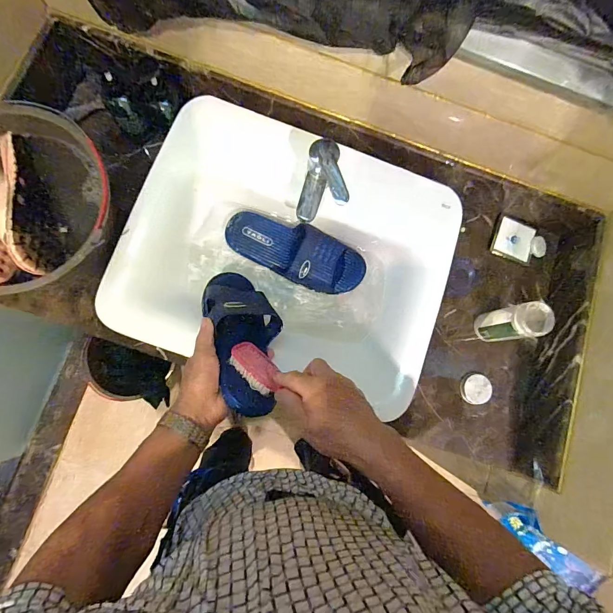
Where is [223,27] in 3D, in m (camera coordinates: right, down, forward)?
(-0.137, -0.461, 0.599)

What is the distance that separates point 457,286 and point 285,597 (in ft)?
2.121

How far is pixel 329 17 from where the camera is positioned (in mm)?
432

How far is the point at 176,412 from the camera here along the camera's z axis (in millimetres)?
448

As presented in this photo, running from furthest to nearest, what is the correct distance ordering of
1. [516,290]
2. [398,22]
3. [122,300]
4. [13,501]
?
[13,501] → [516,290] → [122,300] → [398,22]

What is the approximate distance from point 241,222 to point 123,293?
0.805 ft

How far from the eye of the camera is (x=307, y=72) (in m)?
0.633

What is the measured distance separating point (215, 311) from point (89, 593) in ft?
1.099

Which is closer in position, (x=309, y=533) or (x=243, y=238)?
(x=309, y=533)

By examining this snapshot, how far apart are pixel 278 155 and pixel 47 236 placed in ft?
1.326

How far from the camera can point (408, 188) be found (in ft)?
2.185

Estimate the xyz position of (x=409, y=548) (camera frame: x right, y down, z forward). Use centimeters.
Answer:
(8.9, 20.9, 31.3)

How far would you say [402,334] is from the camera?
65.5cm

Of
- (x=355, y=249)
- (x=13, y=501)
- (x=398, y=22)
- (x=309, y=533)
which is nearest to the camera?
(x=309, y=533)

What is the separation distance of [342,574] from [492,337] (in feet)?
1.904

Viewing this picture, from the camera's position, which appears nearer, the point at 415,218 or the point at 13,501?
the point at 415,218

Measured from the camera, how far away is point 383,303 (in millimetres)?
683

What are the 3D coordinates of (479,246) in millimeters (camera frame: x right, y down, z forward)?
(375, -129, 784)

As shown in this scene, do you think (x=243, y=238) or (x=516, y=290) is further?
(x=516, y=290)

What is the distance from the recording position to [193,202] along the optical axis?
671mm

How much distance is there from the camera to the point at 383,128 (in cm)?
67.6

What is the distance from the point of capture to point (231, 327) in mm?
535

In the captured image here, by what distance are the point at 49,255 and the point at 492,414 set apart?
2.781ft
